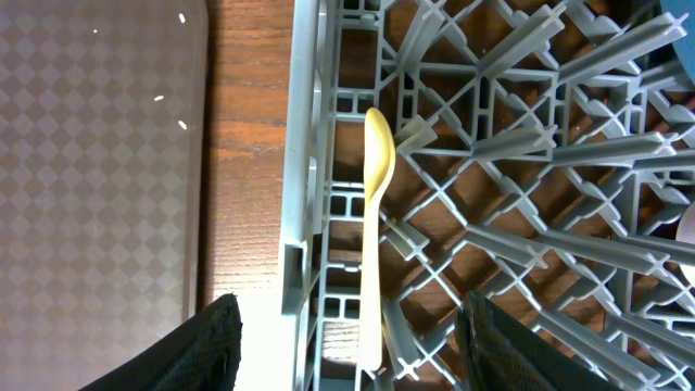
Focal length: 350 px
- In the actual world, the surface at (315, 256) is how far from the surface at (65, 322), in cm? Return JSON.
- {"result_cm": 19}
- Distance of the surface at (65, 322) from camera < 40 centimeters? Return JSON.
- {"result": true}
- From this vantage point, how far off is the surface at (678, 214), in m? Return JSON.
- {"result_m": 0.22}
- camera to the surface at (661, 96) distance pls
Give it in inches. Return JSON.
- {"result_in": 9}
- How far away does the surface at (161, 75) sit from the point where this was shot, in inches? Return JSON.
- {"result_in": 10}
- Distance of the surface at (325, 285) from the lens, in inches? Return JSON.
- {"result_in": 9}
